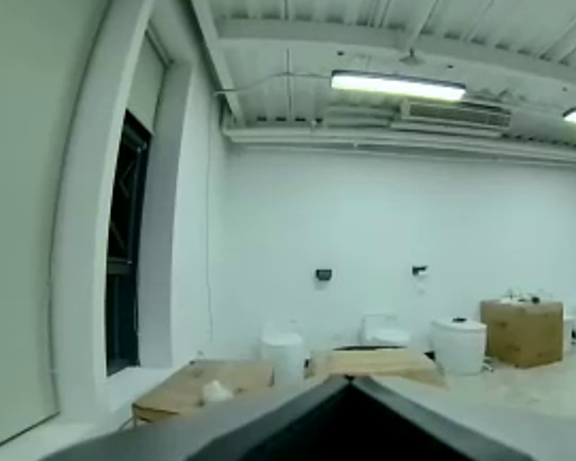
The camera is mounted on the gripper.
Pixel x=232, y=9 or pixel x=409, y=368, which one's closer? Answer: pixel x=409, y=368
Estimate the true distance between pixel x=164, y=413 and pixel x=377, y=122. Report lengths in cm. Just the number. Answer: 310
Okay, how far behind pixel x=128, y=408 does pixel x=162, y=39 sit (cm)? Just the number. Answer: 63
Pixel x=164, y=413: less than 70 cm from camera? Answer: Nope
